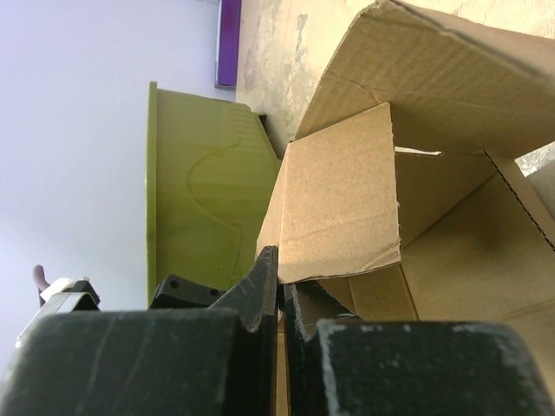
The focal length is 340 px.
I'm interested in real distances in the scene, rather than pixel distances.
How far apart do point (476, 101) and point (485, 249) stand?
0.096 metres

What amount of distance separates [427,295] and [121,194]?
0.648m

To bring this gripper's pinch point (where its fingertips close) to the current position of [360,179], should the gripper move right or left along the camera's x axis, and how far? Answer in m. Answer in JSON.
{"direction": "right", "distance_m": 0.025}

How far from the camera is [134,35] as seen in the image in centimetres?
69.5

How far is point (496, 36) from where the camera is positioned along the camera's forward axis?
0.093 m

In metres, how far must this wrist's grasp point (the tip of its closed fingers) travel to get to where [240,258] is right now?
0.288

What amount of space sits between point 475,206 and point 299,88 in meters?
0.283

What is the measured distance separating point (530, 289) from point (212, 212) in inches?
11.57

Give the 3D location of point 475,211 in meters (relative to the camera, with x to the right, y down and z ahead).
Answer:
(0.101, -0.001, 0.180)

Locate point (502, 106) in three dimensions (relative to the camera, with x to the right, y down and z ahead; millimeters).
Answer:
(71, -35, 110)

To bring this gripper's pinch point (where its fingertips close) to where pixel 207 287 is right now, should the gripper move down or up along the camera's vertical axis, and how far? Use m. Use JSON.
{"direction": "down", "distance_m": 0.042}

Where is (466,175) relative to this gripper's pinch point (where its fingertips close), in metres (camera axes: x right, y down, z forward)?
(0.089, -0.036, 0.013)

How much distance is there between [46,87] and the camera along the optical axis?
64.3 cm

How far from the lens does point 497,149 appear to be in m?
0.141

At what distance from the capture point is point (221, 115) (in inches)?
17.80

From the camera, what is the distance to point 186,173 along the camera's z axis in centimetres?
35.8

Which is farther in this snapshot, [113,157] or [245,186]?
[113,157]

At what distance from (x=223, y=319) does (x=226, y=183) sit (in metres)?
0.349

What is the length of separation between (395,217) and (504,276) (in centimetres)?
11.0

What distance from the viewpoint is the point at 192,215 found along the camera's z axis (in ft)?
1.201

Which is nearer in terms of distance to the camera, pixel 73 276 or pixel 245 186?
pixel 245 186

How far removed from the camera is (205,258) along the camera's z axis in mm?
404

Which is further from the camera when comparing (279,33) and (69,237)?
(69,237)

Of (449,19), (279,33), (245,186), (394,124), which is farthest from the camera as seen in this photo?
(279,33)

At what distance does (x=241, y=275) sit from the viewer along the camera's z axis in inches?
17.66

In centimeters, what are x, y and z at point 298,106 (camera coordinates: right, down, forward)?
(1.7, -12.9, 40.9)

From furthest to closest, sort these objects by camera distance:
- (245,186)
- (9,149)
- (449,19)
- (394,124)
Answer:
1. (9,149)
2. (245,186)
3. (394,124)
4. (449,19)
